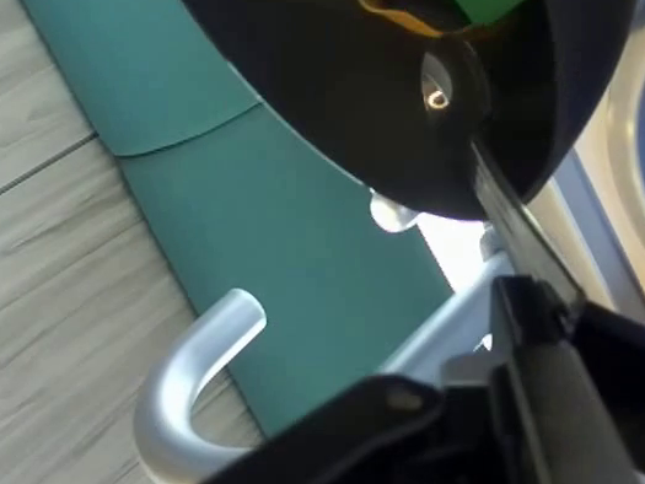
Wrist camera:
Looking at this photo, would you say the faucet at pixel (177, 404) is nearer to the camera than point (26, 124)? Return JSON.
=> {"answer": true}
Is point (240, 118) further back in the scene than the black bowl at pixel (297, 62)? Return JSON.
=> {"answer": true}
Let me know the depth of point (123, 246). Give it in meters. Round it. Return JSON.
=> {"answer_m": 1.58}
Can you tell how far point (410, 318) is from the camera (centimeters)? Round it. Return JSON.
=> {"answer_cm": 134}
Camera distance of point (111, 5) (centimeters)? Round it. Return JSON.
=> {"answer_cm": 136}
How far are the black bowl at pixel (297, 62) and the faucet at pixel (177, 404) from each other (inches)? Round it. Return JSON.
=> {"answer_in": 5}
